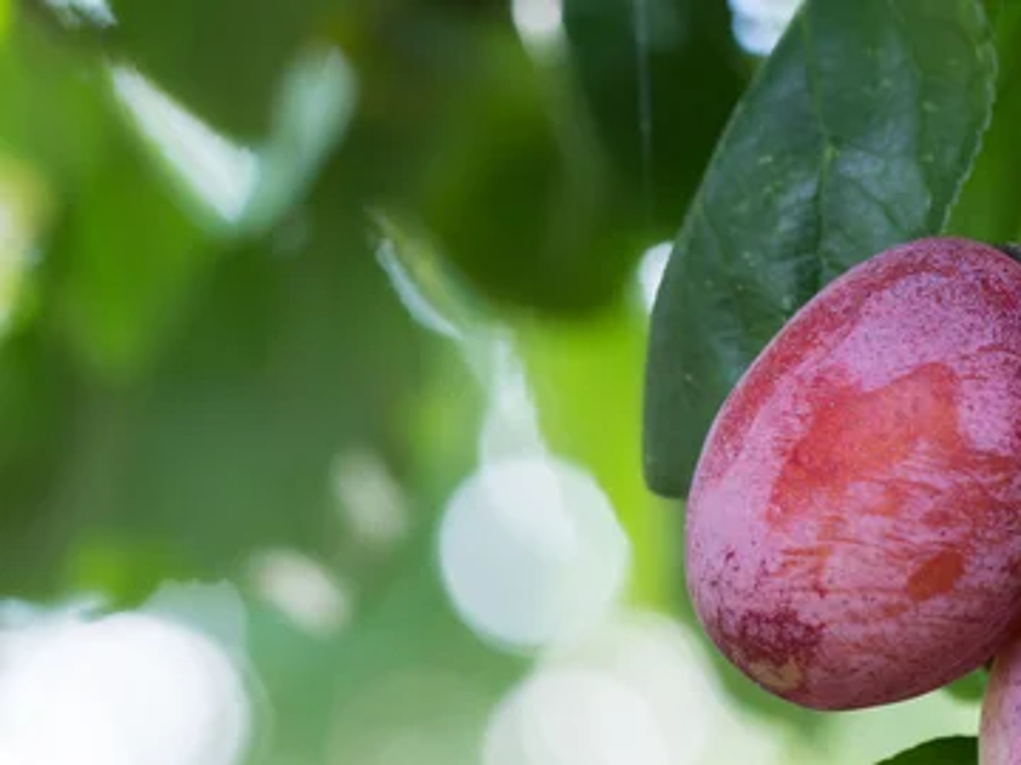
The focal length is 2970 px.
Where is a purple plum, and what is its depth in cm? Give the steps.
Position in the image: (891, 483)
Opposite edges: (778, 692), (1005, 256)
Apparent span = √((1005 - 778)² + (692 - 256)²) = 492 px
Actual span ≈ 5.2 cm
Distance = focal length · actual span / apparent span = 2970 · 5.2 / 492 = 31.4 cm
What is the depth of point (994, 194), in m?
0.424
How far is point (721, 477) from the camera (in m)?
0.315
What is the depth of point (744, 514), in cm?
31.1
